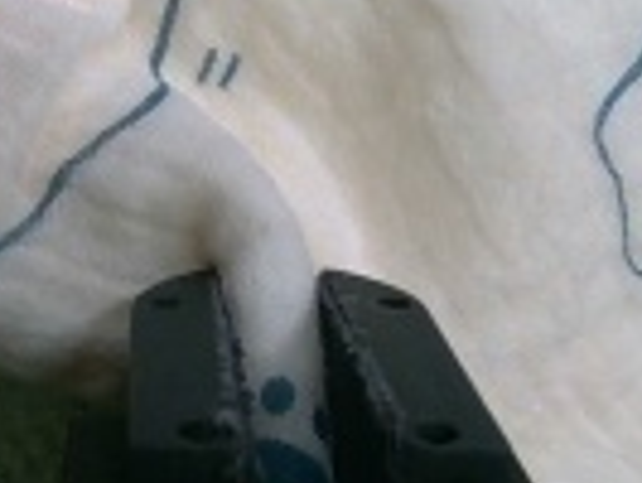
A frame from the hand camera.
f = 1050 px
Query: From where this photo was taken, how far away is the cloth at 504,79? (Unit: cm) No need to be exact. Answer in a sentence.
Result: The cloth at 504,79 lies at roughly 11 centimetres from the camera.
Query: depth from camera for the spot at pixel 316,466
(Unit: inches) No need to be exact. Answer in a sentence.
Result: In camera coordinates, the spot at pixel 316,466 has a depth of 4 inches.
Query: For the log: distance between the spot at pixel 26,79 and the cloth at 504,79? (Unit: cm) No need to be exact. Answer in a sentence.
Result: The estimated distance from the cloth at 504,79 to the spot at pixel 26,79 is 5 centimetres.
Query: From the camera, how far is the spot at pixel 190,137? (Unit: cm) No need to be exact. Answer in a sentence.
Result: From where the picture was taken, the spot at pixel 190,137 is about 10 centimetres away.
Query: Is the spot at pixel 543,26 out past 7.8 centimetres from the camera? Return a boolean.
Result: True
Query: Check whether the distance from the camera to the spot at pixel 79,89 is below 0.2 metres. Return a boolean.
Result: True
